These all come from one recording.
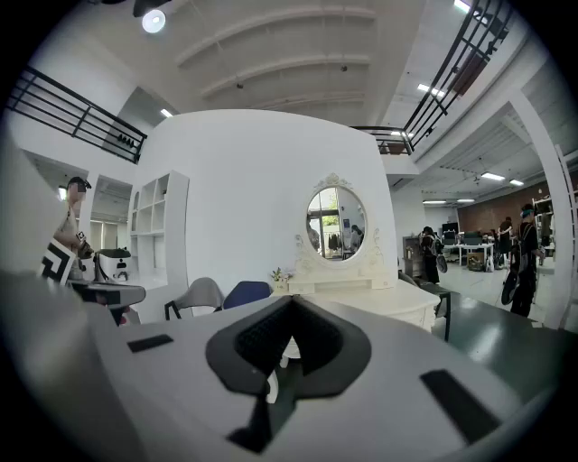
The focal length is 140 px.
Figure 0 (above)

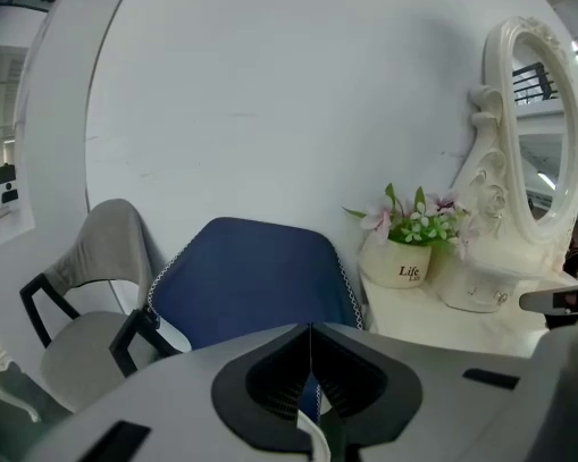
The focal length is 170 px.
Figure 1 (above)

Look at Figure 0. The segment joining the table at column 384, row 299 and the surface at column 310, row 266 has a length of 53.9 centimeters.
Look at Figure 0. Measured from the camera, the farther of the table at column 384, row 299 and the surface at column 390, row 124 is the surface at column 390, row 124.
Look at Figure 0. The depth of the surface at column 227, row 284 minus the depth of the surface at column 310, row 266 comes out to 15.4 centimeters.
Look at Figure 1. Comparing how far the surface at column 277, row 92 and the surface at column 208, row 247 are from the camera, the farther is the surface at column 208, row 247.
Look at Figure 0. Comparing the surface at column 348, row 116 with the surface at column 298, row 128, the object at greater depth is the surface at column 348, row 116.
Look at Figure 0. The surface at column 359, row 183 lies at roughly 102.3 centimeters from the camera.
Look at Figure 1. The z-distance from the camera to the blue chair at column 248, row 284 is 31.8 centimeters.
